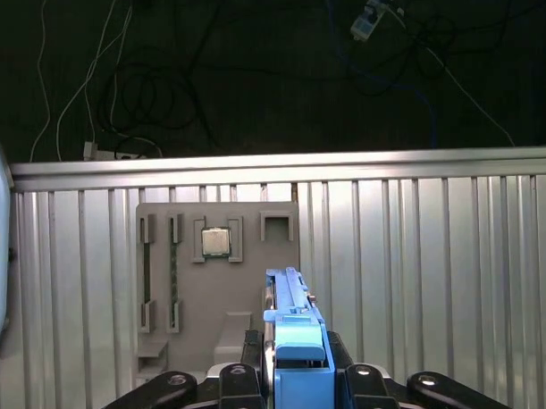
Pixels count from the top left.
> Between the grey parts fixture at column 219, row 286 and the processor chip at column 216, row 243, what's the distance? In metres, please. No need to be exact.
approx. 0.06 m
> depth of the grey parts fixture at column 219, row 286
In metres, please. No need to be exact.
approx. 0.45 m
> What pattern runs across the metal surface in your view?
It has straight parallel ridges and grooves running along it.
> If I'm looking through this camera, how far away is the spot at pixel column 95, row 139? In metres, please. No need to be exact.
approx. 1.30 m
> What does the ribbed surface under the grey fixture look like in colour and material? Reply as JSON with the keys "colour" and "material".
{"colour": "silver", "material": "metal"}
> Which of these two is further from the camera: the spot at column 294, row 303, the processor chip at column 216, row 243?
the processor chip
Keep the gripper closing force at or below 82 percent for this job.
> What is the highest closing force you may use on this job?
82 percent
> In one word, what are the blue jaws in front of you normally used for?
Gripping
